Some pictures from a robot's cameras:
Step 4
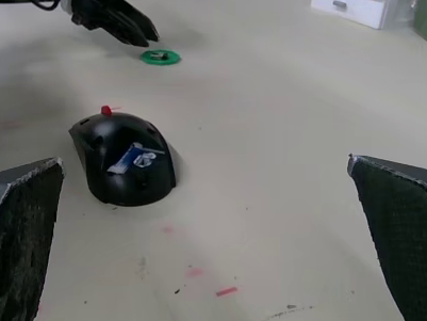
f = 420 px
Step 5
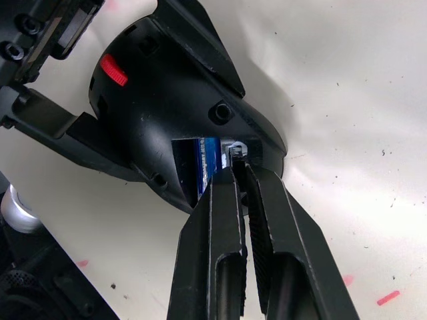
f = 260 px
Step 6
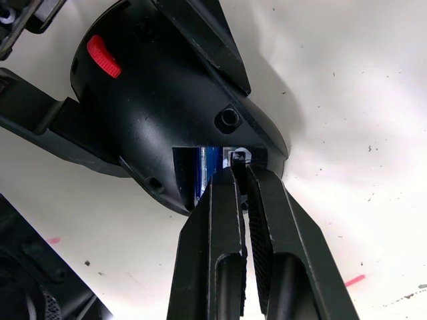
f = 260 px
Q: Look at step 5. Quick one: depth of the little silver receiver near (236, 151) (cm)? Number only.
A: 10.6
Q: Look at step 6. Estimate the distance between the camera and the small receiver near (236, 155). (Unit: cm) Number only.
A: 10.3
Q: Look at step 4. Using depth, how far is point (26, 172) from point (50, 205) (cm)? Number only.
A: 1.4
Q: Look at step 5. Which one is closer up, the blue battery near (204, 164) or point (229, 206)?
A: point (229, 206)
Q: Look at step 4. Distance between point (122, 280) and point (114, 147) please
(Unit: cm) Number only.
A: 9.4
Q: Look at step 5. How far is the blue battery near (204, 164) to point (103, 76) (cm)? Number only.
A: 6.0
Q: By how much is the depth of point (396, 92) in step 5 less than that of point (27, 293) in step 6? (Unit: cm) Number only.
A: 15.2
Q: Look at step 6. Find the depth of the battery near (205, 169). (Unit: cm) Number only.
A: 10.8
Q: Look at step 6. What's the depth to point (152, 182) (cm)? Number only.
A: 10.9
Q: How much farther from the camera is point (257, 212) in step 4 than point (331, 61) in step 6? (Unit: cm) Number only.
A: 15.9
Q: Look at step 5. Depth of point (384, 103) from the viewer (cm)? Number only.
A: 11.5
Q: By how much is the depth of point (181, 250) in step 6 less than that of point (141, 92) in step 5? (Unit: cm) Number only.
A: 4.6
